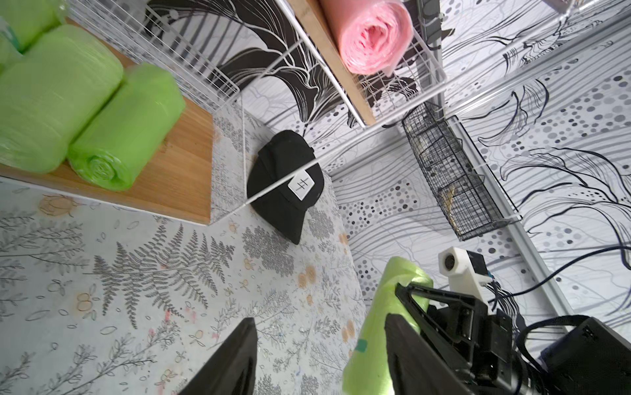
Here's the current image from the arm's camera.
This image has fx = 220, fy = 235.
What is the projected distance from the fingertips to the outer green roll at pixel (112, 150) along the approach direction? Round it.
Answer:
12 centimetres.
how much further does the gripper need to advance to be level with the pink roll at pixel (371, 25)
Round it.
Answer:
12 centimetres.
What is the fingertip distance to the black cap? Round it.
Answer:
36 centimetres.
What advance is still needed to bring the fingertips level with the teal sticker at pixel (362, 343)? Round it.
Answer:
7 centimetres.
what's the in-plane offset to the pink roll at pixel (371, 25) from the tool tip's line
Round it.
Answer:
Right by 3 centimetres, up by 12 centimetres.
